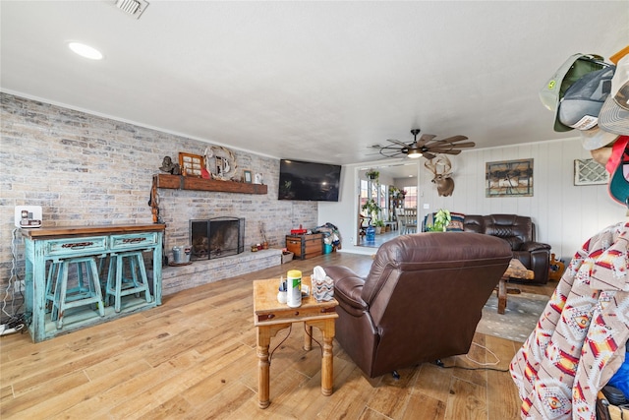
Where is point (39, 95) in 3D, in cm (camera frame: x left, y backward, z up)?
(291, -261, 121)

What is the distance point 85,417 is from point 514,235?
18.3ft

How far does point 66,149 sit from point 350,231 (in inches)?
221

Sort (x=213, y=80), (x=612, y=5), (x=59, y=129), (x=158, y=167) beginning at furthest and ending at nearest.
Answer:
1. (x=158, y=167)
2. (x=59, y=129)
3. (x=213, y=80)
4. (x=612, y=5)

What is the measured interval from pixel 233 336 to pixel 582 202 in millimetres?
5695

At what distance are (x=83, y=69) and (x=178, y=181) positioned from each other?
1.74 m

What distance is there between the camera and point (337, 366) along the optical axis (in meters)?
1.86

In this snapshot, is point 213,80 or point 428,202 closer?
point 213,80

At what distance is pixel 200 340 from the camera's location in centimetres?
220

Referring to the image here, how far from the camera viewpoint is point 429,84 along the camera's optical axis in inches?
91.8

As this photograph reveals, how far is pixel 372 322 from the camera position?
4.92 ft

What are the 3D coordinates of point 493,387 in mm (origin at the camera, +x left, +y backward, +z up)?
(-1197, -1646, -1181)

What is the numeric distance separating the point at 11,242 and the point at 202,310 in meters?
2.00

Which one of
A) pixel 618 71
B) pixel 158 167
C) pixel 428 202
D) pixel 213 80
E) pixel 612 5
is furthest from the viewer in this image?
pixel 428 202

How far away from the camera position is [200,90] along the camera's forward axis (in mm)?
2492

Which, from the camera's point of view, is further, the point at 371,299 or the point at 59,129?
the point at 59,129

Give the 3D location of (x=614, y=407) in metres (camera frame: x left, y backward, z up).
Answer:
(-0.68, -0.56, -0.45)

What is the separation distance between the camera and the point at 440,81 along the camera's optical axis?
2.28m

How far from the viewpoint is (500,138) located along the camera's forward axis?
164 inches

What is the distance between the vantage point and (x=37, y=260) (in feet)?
7.03

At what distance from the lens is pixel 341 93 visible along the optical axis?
255 centimetres

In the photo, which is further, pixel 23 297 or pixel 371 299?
pixel 23 297

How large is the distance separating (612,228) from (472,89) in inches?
88.3
